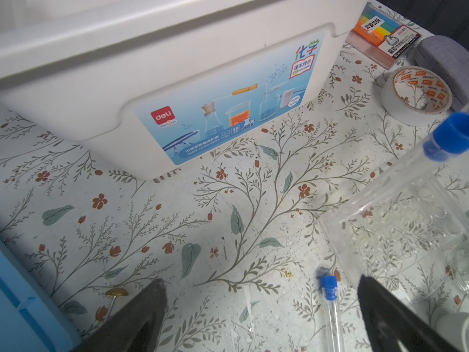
**Question:** Along the gripper frame's vertical axis, how far is the cap located at column 462, row 131 from where the gripper points, in centimeters? No need to be exact.
**Answer:** up 7 centimeters

**Question:** Is the cap located at column 462, row 131 leftward or rightward of the gripper?
**Answer:** right

**Question:** Report the white plastic storage box located at column 148, row 79's offset above or below the gripper's aim line in the gripper's own frame. I need it in centimeters. No need to be exact.
**Answer:** up 8 centimeters

**Question:** how far is the hand from the tape roll located at column 415, row 94 at the finger tips
I need it in centimeters. No need to be exact.
**Answer:** approximately 37 centimeters

**Question:** Is the gripper currently to the right of the white plastic storage box located at column 148, row 79, so that it must move left?
**Answer:** yes

